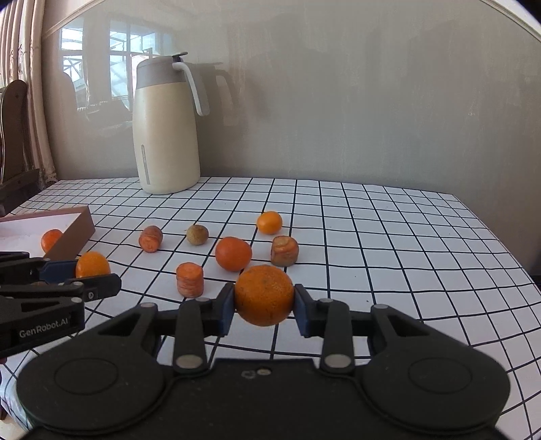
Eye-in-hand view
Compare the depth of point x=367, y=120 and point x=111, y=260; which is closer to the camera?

point x=111, y=260

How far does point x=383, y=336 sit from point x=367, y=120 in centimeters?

about 50.3 centimetres

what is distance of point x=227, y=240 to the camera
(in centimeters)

about 26.7 centimetres

